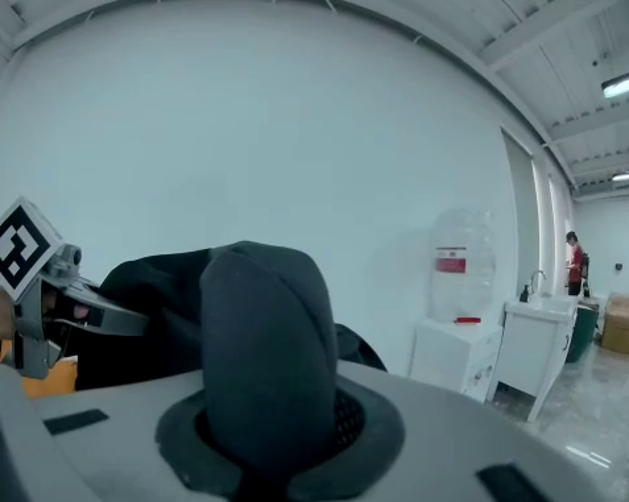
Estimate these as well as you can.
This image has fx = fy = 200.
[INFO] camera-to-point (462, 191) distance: 98.9cm
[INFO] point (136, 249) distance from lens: 53.1cm
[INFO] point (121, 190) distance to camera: 51.1cm
